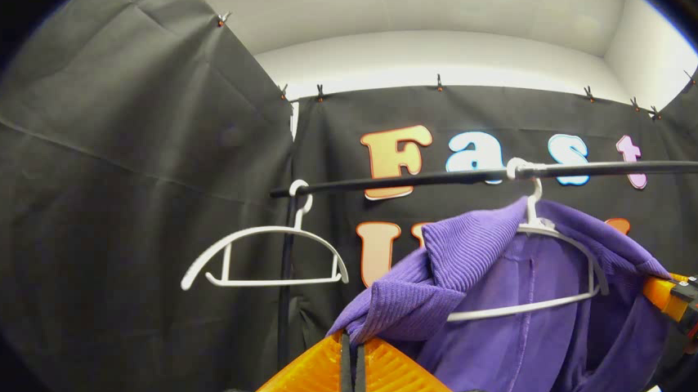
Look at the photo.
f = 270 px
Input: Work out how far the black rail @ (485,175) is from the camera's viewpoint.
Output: 11.8 inches
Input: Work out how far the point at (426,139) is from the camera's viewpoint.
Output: 36.3 inches
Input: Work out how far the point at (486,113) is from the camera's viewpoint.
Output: 35.2 inches
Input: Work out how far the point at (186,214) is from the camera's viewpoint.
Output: 20.2 inches
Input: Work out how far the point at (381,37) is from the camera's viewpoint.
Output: 82.3 inches
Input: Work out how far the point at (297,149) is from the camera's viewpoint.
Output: 41.4 inches
